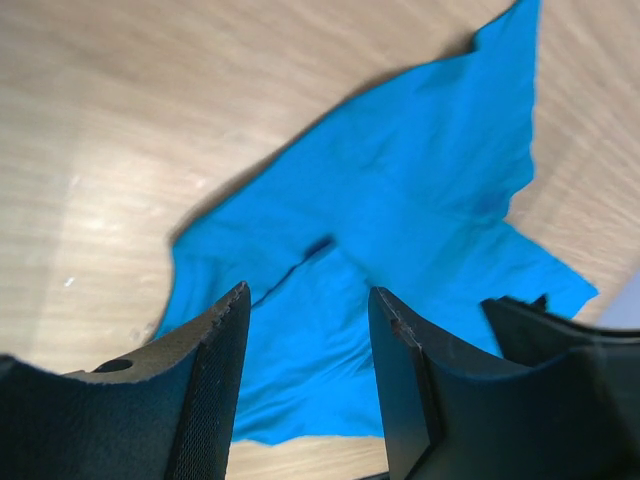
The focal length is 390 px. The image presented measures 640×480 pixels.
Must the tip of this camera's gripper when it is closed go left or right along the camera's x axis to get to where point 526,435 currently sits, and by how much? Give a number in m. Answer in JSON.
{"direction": "right", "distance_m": 0.028}

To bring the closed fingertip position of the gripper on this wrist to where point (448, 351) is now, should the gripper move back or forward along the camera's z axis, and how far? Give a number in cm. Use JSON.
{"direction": "back", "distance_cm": 6.7}

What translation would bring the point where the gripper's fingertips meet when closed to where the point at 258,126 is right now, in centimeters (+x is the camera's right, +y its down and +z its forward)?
(-3.5, -8.9, 8.9)

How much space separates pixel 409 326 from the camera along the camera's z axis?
0.328 ft

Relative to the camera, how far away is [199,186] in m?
0.24

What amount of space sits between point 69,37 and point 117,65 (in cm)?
2.1

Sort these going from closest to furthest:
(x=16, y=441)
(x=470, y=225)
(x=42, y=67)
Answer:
(x=16, y=441) → (x=42, y=67) → (x=470, y=225)

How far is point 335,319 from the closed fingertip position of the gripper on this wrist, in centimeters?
21.7

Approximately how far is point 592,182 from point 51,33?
52.3 cm

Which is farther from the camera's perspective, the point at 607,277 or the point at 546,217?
the point at 607,277

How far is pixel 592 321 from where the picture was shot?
2.302 feet

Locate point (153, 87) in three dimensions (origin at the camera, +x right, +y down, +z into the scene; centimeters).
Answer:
(-8.7, -8.0, 20.2)

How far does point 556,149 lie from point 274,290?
1.033ft

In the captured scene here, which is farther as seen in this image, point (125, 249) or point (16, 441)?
point (125, 249)

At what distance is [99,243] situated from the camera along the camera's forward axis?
0.752ft

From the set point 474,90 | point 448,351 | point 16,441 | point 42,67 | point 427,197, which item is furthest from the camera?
point 427,197

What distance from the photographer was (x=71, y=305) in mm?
240

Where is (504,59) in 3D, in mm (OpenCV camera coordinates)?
(140, -140, 297)

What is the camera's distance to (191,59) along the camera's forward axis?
0.20 meters

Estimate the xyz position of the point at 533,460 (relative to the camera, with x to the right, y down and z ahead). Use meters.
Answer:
(0.025, 0.025, 0.045)

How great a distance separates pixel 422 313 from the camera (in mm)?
424

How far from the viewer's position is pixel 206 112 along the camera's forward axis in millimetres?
220

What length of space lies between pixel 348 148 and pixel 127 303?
0.18 m

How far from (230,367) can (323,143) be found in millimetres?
186

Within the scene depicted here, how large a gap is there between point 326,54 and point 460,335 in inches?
15.06

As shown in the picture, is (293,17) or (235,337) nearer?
(235,337)

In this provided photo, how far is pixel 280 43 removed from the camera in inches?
8.66
